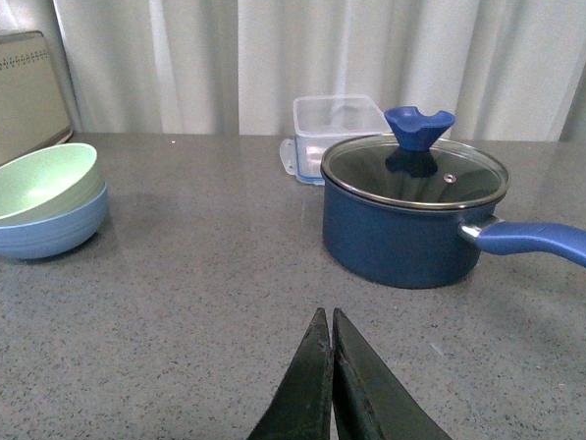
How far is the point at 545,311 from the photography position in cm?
32.5

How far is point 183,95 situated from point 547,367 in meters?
0.655

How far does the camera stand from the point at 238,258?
388 millimetres

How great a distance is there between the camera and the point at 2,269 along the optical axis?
1.213 ft

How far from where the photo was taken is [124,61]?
2.267 feet

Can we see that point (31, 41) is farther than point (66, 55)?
No

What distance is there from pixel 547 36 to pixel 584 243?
548mm

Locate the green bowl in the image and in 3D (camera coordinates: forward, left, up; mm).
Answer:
[31,184], at (421, 286, 39)

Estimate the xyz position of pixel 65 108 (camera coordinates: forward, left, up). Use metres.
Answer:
(0.695, 0.409, 0.200)

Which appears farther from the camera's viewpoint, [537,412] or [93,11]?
[93,11]

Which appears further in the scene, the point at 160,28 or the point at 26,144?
the point at 160,28

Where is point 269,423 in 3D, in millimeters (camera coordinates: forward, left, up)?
(62, 4, -33)

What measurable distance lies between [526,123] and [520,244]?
547 mm

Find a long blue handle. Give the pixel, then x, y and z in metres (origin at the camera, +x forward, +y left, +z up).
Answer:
[541,244], at (0.259, -0.164, -0.016)

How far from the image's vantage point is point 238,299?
1.100 ft

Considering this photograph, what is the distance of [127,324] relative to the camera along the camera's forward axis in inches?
12.09

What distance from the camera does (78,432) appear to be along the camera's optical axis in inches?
8.99

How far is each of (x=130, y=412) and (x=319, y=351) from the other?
0.215m

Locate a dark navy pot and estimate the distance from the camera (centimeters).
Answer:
[414,220], 30.7 centimeters

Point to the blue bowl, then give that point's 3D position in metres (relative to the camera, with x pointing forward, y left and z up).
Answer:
(41,234), at (0.345, 0.226, -0.013)

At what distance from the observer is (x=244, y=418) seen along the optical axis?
0.238m
